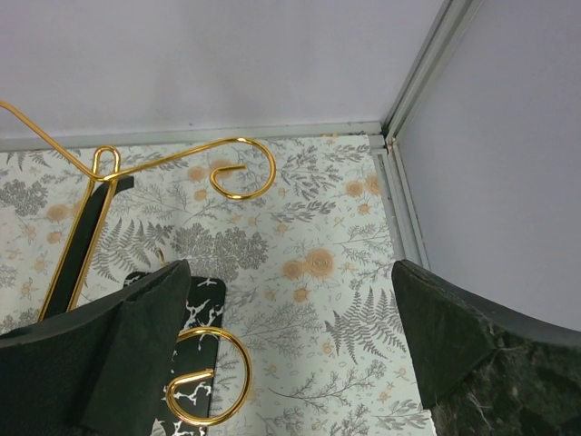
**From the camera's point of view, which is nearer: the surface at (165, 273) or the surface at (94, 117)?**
The surface at (165, 273)

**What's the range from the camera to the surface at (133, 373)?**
9.7 cm

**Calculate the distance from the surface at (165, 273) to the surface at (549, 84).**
39.0 cm

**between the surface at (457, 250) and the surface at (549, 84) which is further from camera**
The surface at (457, 250)

